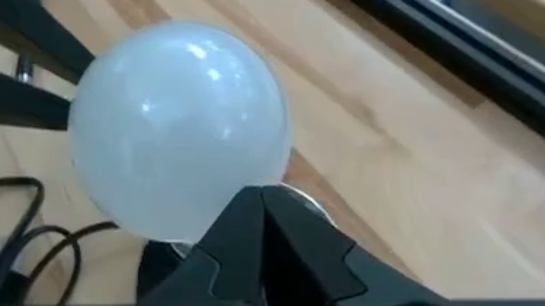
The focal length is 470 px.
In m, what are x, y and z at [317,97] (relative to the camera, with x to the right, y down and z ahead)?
(0.026, -0.033, 0.286)

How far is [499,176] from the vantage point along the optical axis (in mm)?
251

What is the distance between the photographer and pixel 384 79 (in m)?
0.291

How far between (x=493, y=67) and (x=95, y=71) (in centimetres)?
22.1

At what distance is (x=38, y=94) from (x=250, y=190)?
0.074 metres

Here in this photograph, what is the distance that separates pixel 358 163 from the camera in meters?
0.261

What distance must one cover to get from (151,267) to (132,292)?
1.5 centimetres

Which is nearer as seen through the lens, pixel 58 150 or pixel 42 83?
pixel 58 150

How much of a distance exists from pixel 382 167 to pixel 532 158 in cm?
7.5

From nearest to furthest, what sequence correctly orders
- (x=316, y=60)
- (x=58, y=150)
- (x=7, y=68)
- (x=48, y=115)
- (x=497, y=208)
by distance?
(x=48, y=115)
(x=497, y=208)
(x=58, y=150)
(x=316, y=60)
(x=7, y=68)

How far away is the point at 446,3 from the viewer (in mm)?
335

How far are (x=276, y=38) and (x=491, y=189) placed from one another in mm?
159

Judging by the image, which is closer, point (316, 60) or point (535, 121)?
point (535, 121)

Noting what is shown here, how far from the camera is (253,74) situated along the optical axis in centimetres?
12.5

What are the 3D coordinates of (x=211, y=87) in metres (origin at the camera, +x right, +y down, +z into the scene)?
(-0.015, -0.016, 0.117)

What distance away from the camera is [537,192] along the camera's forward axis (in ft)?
0.802

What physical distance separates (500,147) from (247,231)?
0.217 m

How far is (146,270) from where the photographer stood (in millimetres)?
235

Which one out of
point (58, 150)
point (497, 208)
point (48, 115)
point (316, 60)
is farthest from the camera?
point (316, 60)

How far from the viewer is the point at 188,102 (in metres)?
0.115

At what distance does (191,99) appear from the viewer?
0.378ft

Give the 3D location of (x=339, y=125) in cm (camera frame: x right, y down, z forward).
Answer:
(3.7, -1.6, 27.5)

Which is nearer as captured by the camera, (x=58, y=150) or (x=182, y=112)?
(x=182, y=112)
